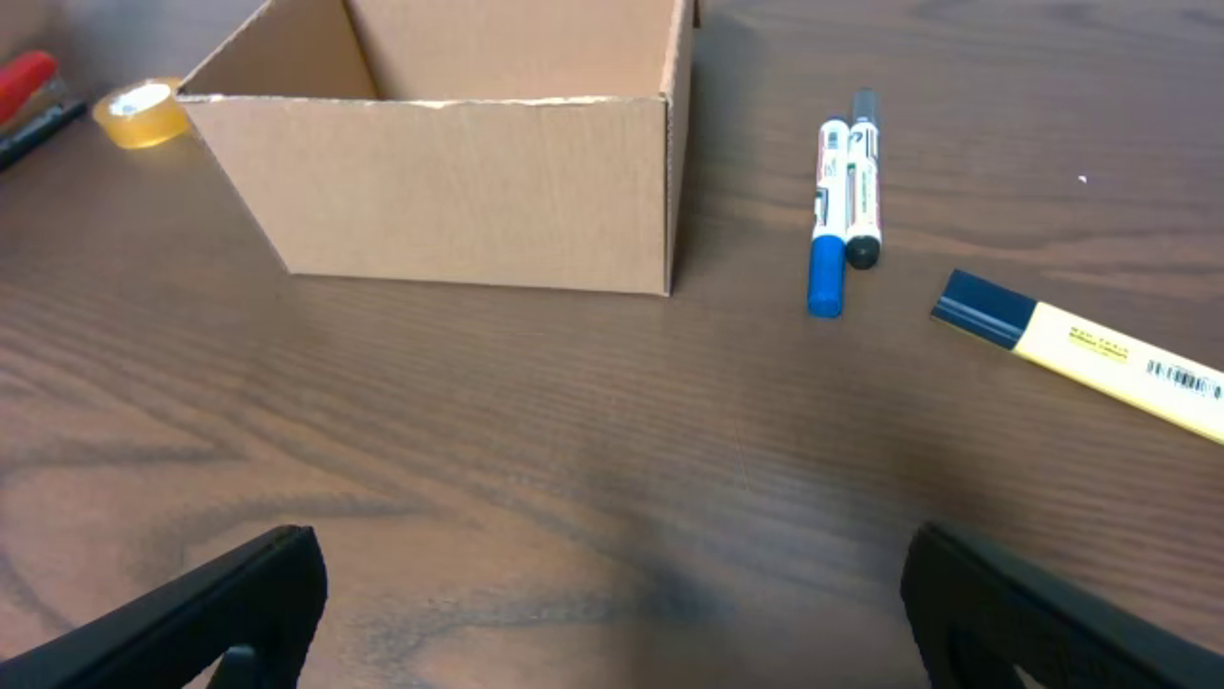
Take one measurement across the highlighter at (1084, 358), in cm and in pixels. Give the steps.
Actual size: about 2.2 cm
Edges: (1076, 379), (1099, 326)
Apparent size = sqrt((1099 - 1076)^2 + (379 - 326)^2) = 58 px
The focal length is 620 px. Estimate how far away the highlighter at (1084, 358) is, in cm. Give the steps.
Depth = focal length * actual size / apparent size = 620 * 2.2 / 58 = 23.5 cm
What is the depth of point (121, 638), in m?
0.060
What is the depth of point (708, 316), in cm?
27.6
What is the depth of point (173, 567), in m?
0.220
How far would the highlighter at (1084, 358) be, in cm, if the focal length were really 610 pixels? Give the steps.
Depth = focal length * actual size / apparent size = 610 * 2.2 / 58 = 23.1 cm
